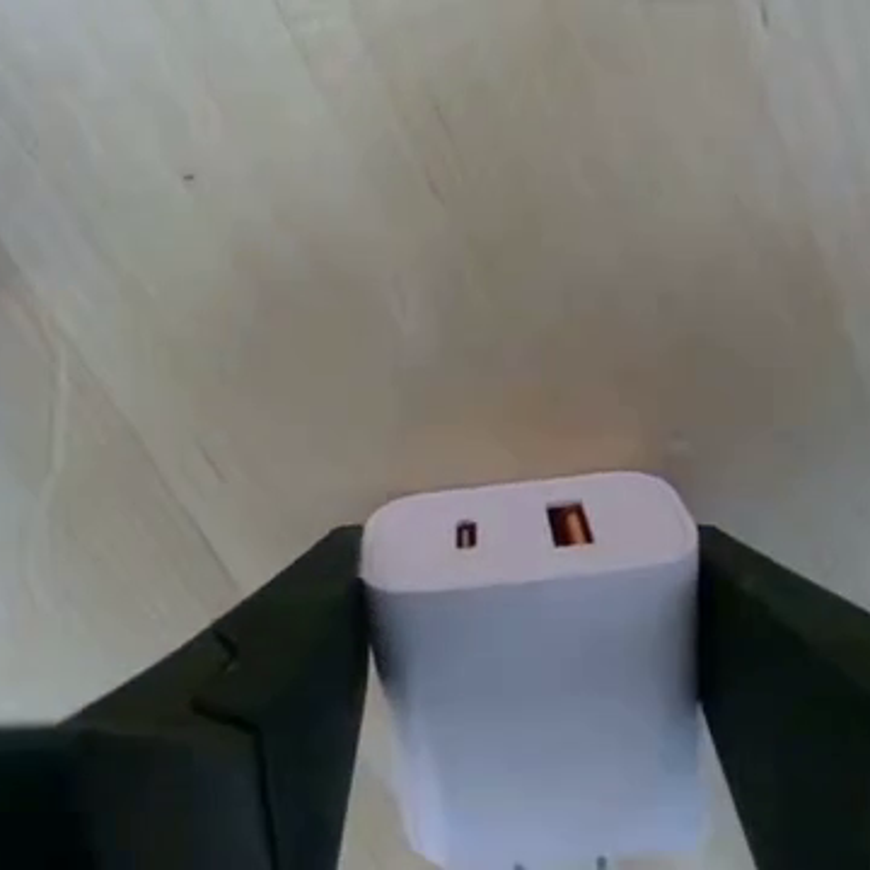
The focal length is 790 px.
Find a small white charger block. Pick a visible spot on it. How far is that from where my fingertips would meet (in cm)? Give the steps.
Where the fingertips would meet: at (537, 565), depth ≈ 10.9 cm
Small white charger block: at (530, 576), depth ≈ 8.6 cm
Ahead = object depth - fingertip depth = 8.6 - 10.9 = -2.3 cm
Right of the fingertips ≈ -0.3 cm
Down from the fingertips ≈ -0.3 cm
Total distance = sqrt(ahead^2 + right^2 + down^2) = sqrt((-2.3)^2 + (-0.3)^2 + (-0.3)^2) = 2.3 cm
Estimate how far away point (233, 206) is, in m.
0.098
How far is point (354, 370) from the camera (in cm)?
10.6
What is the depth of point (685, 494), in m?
0.113
